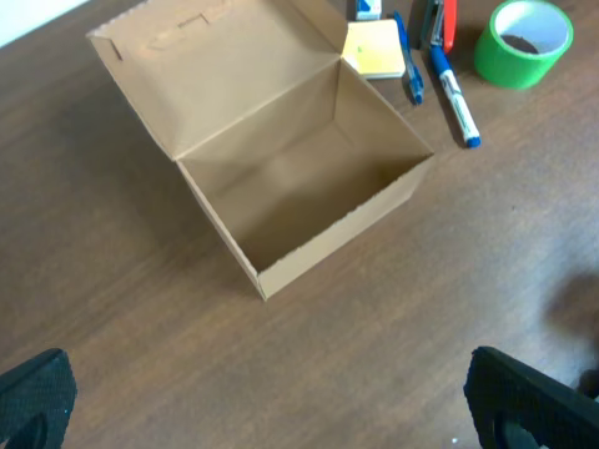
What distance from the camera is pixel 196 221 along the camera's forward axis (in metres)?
0.442

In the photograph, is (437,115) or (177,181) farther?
(437,115)

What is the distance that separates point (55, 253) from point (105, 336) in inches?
4.42

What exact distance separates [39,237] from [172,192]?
0.157 m

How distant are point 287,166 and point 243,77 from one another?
0.379ft

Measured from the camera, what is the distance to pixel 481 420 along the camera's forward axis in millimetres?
93

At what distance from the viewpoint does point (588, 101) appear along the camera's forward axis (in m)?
0.495

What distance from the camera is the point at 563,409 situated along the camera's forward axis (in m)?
0.068

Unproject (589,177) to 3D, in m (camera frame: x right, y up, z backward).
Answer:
(0.318, 0.051, -0.461)

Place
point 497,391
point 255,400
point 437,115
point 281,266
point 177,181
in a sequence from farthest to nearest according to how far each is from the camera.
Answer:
point 437,115 → point 177,181 → point 255,400 → point 281,266 → point 497,391

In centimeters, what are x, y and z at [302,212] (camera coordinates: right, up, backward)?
(0.2, 1.3, -44.6)

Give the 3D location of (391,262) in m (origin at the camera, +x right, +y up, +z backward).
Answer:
(0.094, -0.040, -0.429)

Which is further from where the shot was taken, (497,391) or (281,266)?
(281,266)

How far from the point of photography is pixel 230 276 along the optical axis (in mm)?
422

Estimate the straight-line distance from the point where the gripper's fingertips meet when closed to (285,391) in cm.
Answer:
31.6

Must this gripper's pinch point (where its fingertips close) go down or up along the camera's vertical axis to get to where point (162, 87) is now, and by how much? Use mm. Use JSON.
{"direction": "up", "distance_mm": 165}

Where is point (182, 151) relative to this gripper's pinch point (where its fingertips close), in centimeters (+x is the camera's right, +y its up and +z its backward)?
(-9.9, 9.9, -26.3)

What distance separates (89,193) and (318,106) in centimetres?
27.9

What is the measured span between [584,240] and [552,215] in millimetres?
39

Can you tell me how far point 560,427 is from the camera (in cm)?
6.9

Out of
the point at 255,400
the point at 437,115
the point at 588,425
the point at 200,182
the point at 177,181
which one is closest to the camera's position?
the point at 588,425

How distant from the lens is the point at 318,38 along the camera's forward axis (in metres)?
0.398

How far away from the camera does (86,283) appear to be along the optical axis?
41.8 cm

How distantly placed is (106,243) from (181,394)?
181mm

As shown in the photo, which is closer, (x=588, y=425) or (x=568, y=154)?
(x=588, y=425)

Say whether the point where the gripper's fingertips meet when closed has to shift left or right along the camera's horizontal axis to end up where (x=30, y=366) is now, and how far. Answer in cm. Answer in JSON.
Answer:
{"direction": "left", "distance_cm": 4.8}

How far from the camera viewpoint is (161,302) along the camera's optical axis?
41.2 centimetres
